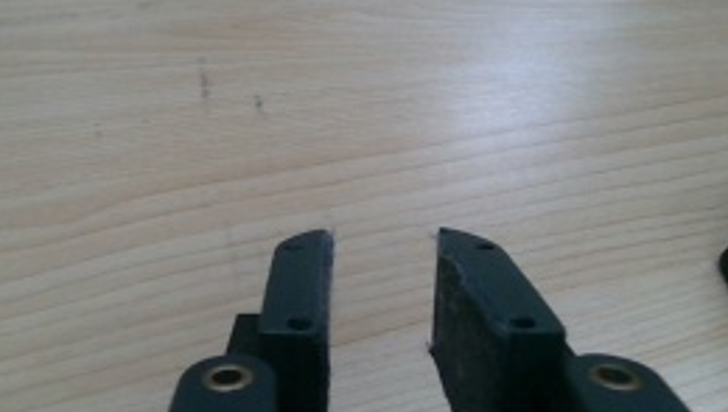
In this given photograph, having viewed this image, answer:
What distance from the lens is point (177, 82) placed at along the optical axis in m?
0.257

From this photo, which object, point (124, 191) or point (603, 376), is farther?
point (124, 191)

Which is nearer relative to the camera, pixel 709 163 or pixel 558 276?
pixel 558 276

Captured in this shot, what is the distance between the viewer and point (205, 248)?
19.5 centimetres

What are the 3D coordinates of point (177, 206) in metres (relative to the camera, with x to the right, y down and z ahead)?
(-0.065, 0.000, 0.207)

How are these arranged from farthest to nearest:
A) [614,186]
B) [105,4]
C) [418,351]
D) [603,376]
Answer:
[105,4] > [614,186] > [418,351] > [603,376]

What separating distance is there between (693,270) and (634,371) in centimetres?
15.2

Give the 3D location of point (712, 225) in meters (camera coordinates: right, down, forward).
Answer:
(0.120, 0.007, 0.219)

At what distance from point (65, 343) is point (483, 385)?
13.2 cm

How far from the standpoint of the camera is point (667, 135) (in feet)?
0.831

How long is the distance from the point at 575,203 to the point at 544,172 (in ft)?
0.057

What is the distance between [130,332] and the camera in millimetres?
170

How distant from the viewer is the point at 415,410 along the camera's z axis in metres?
0.160

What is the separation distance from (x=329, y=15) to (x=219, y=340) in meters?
0.189

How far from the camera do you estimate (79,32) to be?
280mm

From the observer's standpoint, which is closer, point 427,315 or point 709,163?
point 427,315

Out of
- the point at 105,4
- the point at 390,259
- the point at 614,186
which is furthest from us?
the point at 105,4

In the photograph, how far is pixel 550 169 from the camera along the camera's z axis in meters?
0.234

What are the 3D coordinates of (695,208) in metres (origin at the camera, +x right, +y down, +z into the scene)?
(0.117, 0.001, 0.225)

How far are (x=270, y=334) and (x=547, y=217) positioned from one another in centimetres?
16.0

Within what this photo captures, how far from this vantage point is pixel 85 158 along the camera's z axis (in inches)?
8.68

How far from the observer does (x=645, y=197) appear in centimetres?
22.7
